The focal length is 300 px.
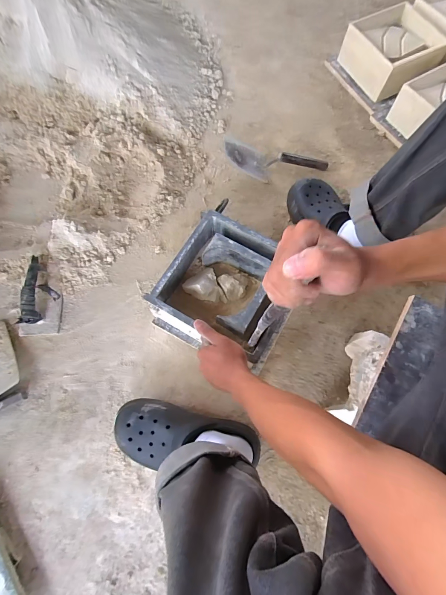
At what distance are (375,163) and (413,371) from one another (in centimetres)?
61.4

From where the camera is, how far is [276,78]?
37.08 inches

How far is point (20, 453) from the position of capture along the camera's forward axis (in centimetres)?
59.9

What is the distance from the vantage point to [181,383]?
62.9cm

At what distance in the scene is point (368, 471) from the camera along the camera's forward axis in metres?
0.202

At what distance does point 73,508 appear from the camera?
57.2 cm

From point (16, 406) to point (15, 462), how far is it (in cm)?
10.6

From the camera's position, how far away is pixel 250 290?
621 mm

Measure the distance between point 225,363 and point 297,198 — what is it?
1.425 ft

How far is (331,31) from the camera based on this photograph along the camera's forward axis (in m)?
1.003

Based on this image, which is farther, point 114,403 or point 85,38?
point 85,38

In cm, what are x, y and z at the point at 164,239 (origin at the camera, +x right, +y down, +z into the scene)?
(-14.5, -14.4, 73.6)

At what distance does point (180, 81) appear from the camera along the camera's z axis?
0.848 m

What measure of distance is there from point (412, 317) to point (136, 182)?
71.0 cm

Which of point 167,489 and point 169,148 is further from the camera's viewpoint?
point 169,148

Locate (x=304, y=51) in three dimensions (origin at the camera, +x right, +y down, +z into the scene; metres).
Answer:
(0.266, -0.806, 0.976)

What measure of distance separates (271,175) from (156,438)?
0.682 metres

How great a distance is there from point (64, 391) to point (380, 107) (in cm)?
113.8

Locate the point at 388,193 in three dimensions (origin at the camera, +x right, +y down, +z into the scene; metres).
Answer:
(0.293, -0.183, 0.526)

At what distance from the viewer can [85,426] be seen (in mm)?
611

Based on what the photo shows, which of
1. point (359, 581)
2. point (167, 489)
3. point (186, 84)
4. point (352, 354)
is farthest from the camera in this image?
point (186, 84)

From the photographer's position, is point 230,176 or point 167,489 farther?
point 230,176

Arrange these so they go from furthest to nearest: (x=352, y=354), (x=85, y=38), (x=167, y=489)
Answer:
(x=85, y=38) > (x=352, y=354) > (x=167, y=489)
